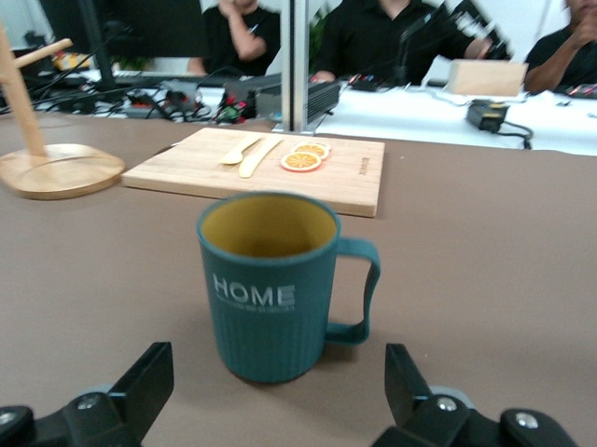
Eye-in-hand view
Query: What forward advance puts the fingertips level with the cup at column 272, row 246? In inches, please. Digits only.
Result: 3.0
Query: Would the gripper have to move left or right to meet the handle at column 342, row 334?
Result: right
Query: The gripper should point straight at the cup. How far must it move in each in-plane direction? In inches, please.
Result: left by 0.3, up by 1.7
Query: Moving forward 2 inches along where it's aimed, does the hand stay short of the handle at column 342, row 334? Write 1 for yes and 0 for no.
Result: 1
